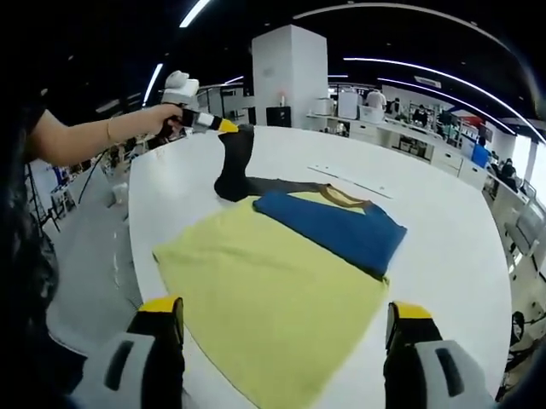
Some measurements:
Relative to the camera, point <209, 347> sits at a depth of 6.6 inches.
The depth of point <311, 210> is 14.1 inches.
From where the picture was taken, point <380, 258> is about 9.9 inches away.
